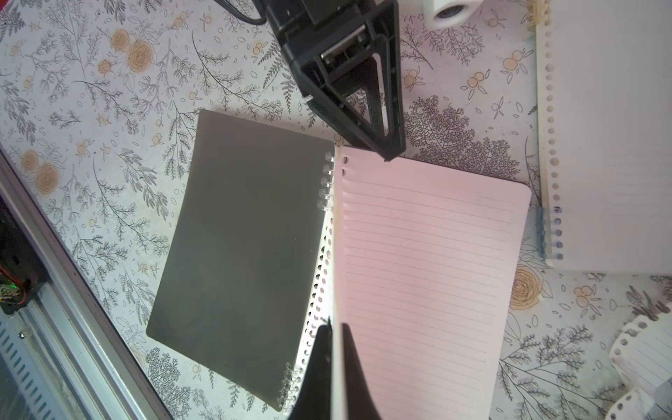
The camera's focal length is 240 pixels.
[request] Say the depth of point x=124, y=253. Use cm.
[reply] 29.2
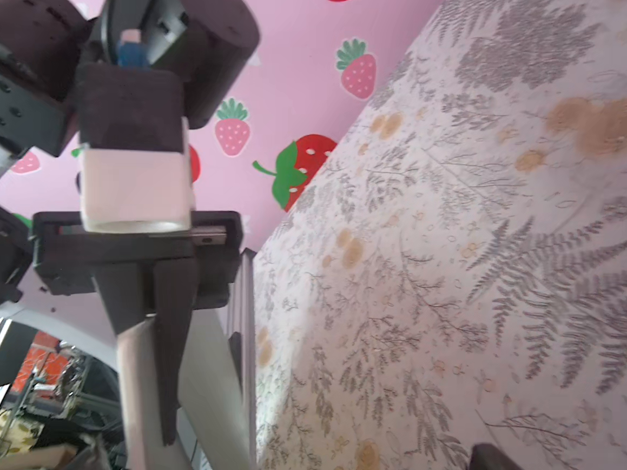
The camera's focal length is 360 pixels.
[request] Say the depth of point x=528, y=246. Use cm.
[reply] 28.3
